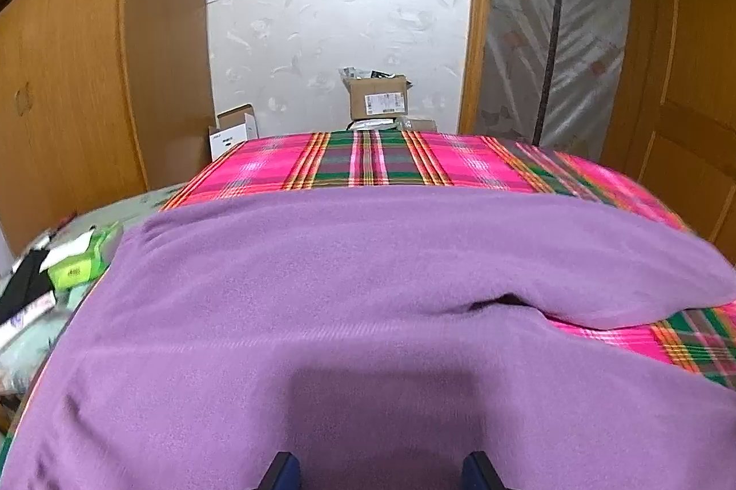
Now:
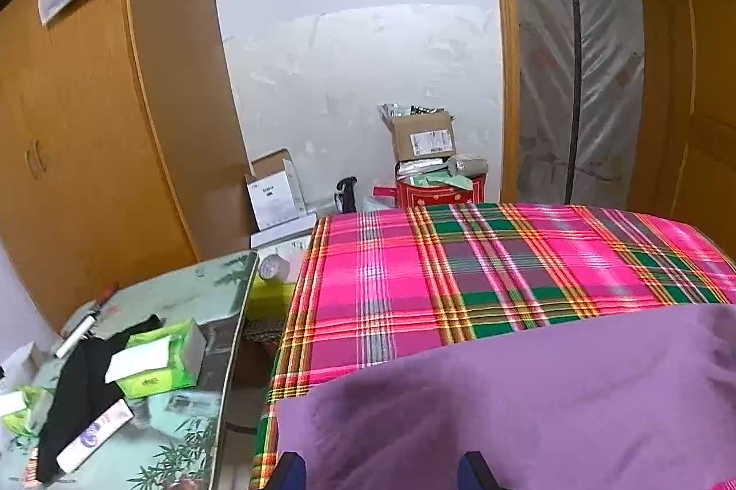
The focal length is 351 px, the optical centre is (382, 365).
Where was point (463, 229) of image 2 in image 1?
[354, 142]
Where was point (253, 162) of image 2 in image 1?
[219, 116]
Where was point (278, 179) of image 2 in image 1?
[238, 131]
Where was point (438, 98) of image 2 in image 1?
[399, 66]
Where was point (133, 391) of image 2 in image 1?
[60, 283]
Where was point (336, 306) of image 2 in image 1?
[211, 185]
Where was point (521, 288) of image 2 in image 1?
[378, 172]
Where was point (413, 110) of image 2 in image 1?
[373, 74]
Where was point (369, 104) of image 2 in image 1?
[331, 66]
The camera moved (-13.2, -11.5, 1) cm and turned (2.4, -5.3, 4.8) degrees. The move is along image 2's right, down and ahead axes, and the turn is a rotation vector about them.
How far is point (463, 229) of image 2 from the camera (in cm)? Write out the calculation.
In image 1: (354, 142)
Lens distortion: too large to triangulate
Estimated depth ≈ 42.8 cm
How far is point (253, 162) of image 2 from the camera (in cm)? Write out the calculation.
In image 1: (219, 116)
Lens distortion: too large to triangulate
Estimated depth ≈ 106.3 cm
